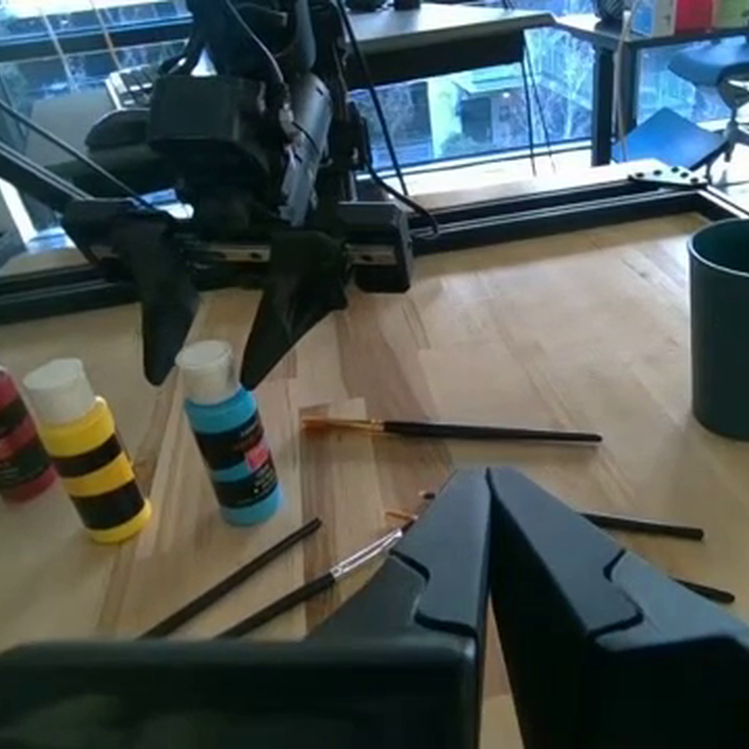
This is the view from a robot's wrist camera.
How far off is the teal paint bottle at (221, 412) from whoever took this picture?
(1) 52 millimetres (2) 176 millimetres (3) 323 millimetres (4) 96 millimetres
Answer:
3
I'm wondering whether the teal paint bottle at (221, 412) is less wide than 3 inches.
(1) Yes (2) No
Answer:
1
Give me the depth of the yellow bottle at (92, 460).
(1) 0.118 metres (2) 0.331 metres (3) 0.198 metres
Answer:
2
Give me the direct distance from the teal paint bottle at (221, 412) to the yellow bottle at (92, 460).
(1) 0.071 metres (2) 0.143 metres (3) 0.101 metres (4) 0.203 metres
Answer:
1
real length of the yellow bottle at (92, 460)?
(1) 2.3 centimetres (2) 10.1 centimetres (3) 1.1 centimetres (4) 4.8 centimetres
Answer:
2
